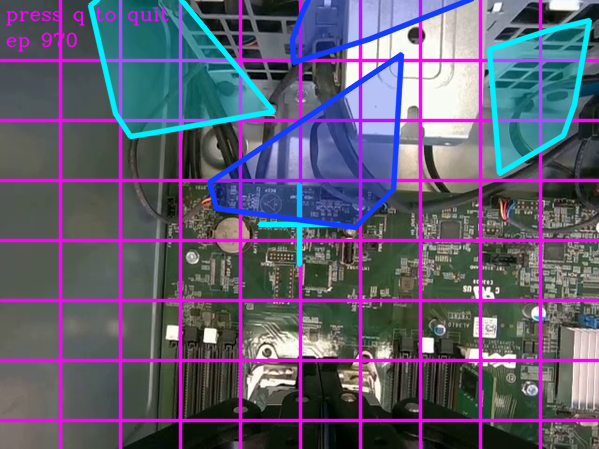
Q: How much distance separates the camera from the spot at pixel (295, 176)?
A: 0.228 meters.
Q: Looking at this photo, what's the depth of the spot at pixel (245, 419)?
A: 0.103 meters.
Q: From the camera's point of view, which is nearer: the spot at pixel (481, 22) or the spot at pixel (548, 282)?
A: The spot at pixel (481, 22).
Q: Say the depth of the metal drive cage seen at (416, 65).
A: 0.129 meters.
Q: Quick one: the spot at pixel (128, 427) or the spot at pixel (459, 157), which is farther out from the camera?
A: The spot at pixel (459, 157).
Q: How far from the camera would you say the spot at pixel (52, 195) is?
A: 0.124 meters.
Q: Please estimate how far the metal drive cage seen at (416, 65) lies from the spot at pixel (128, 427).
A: 0.211 meters.
